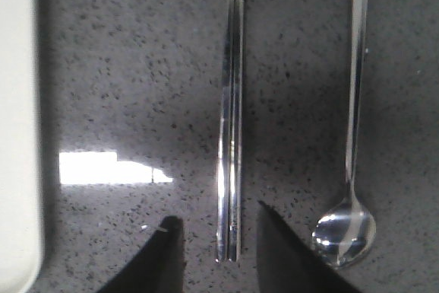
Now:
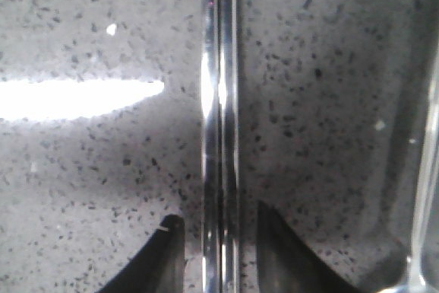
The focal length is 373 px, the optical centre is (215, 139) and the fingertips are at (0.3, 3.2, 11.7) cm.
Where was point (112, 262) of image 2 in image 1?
[157, 196]
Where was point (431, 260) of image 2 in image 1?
[365, 198]
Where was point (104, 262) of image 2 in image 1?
[152, 197]
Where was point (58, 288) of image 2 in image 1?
[118, 217]
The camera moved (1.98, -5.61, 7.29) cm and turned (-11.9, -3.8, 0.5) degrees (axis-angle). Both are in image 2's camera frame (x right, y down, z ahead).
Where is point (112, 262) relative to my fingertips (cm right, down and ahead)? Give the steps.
Match in image 1: (157, 196)
Lens distortion: small
Corrected for the turn = (157, 196) rotated by (11.9, 3.8, -0.5) degrees = (183, 118)
Parallax in y = 118 - 262 = -144 px
Pixels from centre = 118 - 139 = -21 px
Depth = (focal length * move down - pixels from centre * move ahead) / parallax = (373 * (-5.61) - (-21) * 7.29) / (-144) = (-2092.53 - (-153.09)) / (-144) = -1939.44 / (-144) = 13.5 cm
Right of the camera = (x - centre x) * depth / focal length = (112 - 215) * 13.5 / 373 = -3.7 cm
Down from the camera = (y - centre y) * depth / focal length = (262 - 139) * 13.5 / 373 = 4.5 cm
Offset = (right, down, depth) - fingertips = (-3.7, 4.5, 13.5) - (0.3, 3.2, 11.7) = (-4.0, 1.3, 1.8) cm
If I closed now, would that point be between the fingertips? maybe
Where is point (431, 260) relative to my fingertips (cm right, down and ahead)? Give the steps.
Match in image 1: (365, 198)
Lens distortion: small
Corrected for the turn = (365, 198) rotated by (11.9, 3.8, -0.5) degrees = (393, 119)
Parallax in y = 119 - 260 = -141 px
Pixels from centre = 119 - 139 = -20 px
Depth = (focal length * move down - pixels from centre * move ahead) / parallax = (373 * (-5.61) - (-20) * 7.29) / (-141) = (-2092.53 - (-145.8)) / (-141) = -1946.73 / (-141) = 13.8 cm
Right of the camera = (x - centre x) * depth / focal length = (431 - 215) * 13.8 / 373 = 8.0 cm
Down from the camera = (y - centre y) * depth / focal length = (260 - 139) * 13.8 / 373 = 4.5 cm
Offset = (right, down, depth) - fingertips = (8.0, 4.5, 13.8) - (0.3, 3.2, 11.7) = (7.7, 1.3, 2.1) cm
If I closed now, would that point be between the fingertips? no
